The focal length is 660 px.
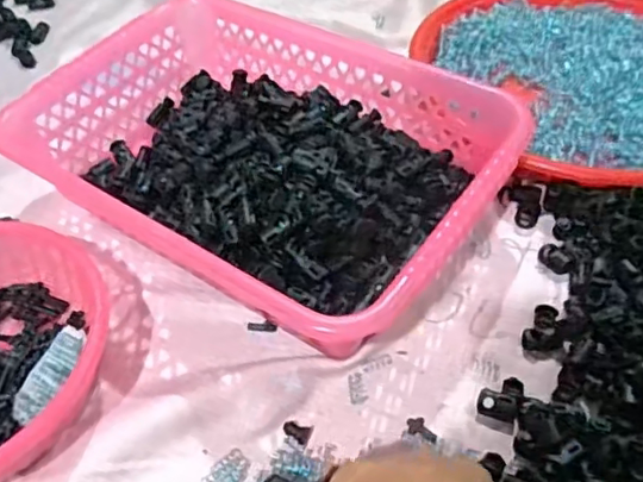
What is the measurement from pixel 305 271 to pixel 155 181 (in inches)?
5.80

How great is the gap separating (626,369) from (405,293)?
0.127 meters

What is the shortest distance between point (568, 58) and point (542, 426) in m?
0.320

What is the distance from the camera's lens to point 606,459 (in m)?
0.332

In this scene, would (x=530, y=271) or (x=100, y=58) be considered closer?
(x=530, y=271)

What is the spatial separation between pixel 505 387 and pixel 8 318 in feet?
0.999

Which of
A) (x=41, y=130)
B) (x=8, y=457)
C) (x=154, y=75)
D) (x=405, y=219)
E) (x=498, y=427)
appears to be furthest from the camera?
(x=154, y=75)

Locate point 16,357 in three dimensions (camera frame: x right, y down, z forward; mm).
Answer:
(-182, 70, 387)

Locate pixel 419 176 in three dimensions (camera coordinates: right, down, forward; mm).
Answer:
(63, -42, 434)

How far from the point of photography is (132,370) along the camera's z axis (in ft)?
1.288

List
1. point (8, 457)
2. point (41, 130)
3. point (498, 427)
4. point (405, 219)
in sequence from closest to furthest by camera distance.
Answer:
point (8, 457), point (498, 427), point (405, 219), point (41, 130)

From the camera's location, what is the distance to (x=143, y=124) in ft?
1.714

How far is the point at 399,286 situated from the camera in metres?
0.339

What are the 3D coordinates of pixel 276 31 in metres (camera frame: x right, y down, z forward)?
(-0.034, -0.161, 0.505)

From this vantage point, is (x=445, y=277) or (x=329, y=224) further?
(x=445, y=277)

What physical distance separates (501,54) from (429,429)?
33.0 centimetres

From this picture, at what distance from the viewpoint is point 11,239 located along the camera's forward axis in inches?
16.56

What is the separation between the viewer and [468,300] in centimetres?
41.3

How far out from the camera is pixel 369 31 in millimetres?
613

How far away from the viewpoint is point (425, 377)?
15.03 inches

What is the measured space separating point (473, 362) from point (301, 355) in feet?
0.322

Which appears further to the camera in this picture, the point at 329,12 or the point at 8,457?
the point at 329,12

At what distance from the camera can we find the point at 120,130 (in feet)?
1.673
